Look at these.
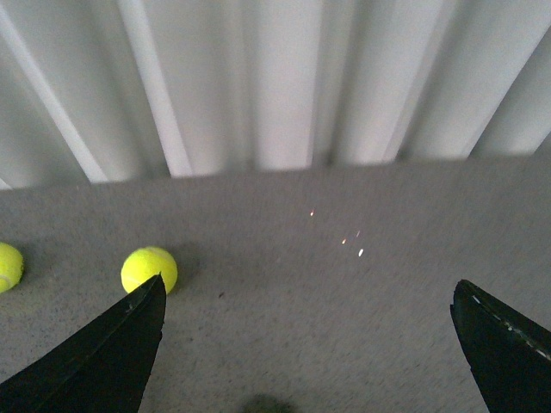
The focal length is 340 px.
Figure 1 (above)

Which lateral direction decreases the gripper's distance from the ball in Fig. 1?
Left.
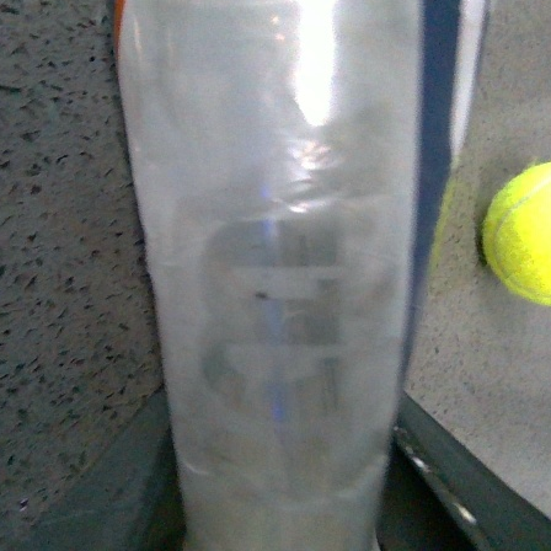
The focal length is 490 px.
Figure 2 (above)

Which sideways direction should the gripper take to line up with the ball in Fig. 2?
Right.
